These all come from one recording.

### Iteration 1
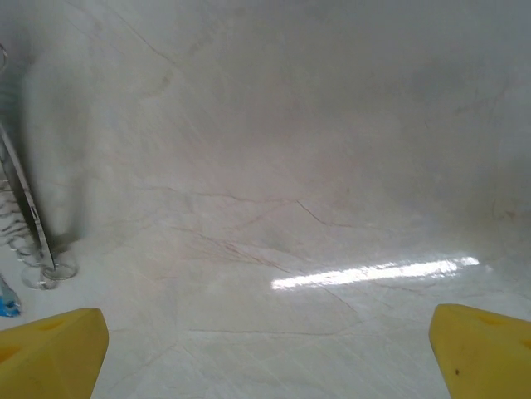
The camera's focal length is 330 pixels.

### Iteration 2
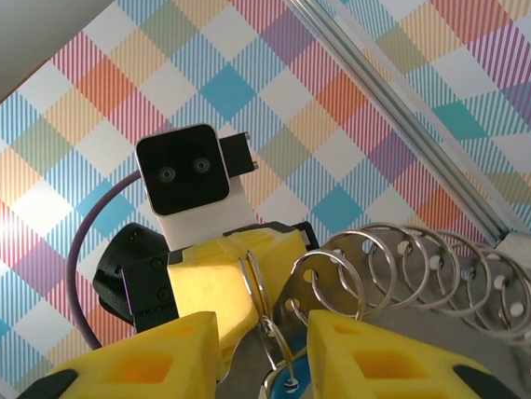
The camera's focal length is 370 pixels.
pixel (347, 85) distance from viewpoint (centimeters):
79.6
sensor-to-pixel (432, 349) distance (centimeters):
7.1
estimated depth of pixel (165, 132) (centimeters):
18.1
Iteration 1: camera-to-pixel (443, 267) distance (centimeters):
12.4
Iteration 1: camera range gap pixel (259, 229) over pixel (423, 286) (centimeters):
3.1
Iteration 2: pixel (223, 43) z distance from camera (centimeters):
75.0
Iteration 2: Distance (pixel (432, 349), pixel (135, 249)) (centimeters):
21.6
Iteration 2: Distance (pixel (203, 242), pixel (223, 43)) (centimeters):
68.4
